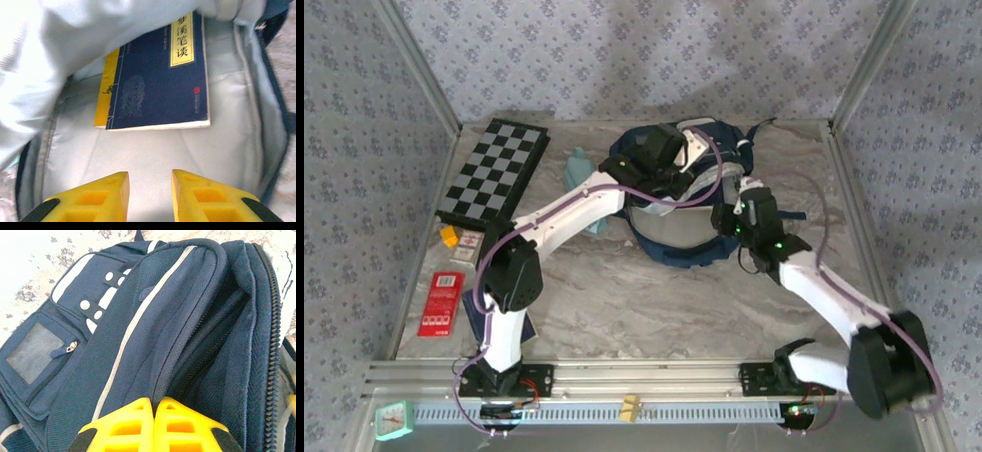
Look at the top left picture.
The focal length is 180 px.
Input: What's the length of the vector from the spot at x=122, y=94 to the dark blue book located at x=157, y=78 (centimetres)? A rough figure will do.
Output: 5 cm
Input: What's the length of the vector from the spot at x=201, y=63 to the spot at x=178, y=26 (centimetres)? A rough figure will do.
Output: 7 cm
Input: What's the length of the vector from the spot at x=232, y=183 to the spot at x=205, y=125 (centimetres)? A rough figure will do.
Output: 6 cm
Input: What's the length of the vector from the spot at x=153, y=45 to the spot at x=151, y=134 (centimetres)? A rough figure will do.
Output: 12 cm
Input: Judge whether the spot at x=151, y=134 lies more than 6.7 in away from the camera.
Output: yes
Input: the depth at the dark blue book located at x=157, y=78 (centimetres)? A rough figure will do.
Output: 22 cm
